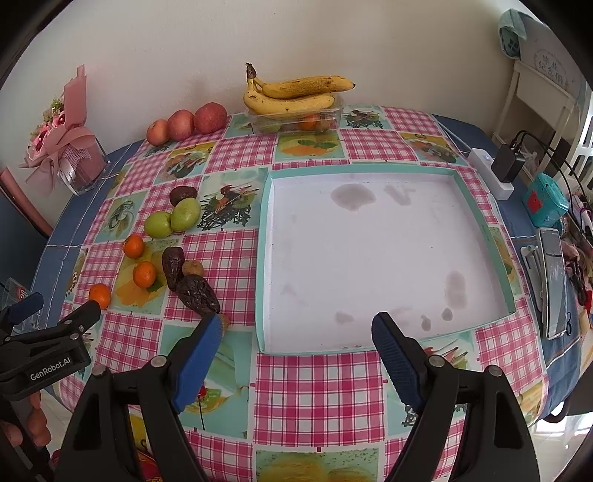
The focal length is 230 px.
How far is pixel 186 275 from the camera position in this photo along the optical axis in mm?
234

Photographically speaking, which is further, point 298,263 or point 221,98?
point 221,98

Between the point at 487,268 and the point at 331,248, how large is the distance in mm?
219

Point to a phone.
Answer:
(553,282)

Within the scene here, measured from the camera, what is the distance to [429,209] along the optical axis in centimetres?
27.8

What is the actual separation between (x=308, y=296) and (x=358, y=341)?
7.0cm

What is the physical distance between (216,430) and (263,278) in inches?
6.78

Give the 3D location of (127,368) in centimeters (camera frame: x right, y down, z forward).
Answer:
(-21.2, 14.3, 20.2)

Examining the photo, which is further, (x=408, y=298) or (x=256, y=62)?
(x=256, y=62)

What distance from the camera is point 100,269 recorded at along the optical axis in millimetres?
289

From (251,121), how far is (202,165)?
0.123 m

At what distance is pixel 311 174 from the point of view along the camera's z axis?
0.997 feet

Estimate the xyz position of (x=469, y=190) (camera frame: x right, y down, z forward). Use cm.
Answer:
(25.7, -9.5, 25.3)

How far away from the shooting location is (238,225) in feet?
0.978

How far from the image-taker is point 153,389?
5.5 cm

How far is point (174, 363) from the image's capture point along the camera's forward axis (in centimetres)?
6.9

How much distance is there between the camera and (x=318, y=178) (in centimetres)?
30.9

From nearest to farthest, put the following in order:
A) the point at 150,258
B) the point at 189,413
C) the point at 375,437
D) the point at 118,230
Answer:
the point at 375,437
the point at 189,413
the point at 150,258
the point at 118,230
